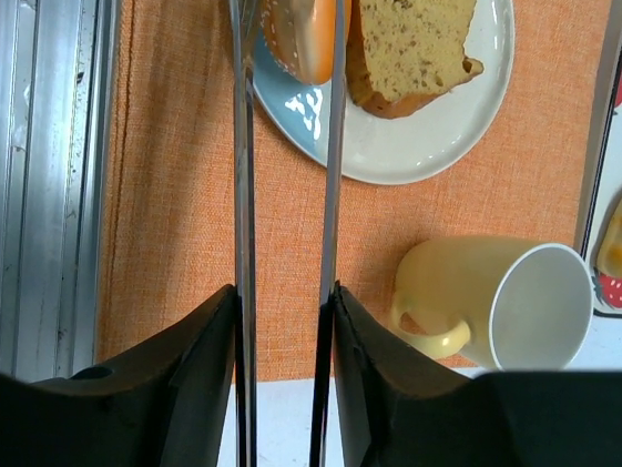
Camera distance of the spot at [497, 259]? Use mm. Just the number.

233

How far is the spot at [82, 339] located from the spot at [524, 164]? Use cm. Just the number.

34.5

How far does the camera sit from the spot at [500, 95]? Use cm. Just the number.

31.9

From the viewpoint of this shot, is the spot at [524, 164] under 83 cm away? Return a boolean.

true

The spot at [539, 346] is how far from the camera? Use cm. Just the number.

25.2

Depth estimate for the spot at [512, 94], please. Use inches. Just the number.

13.4

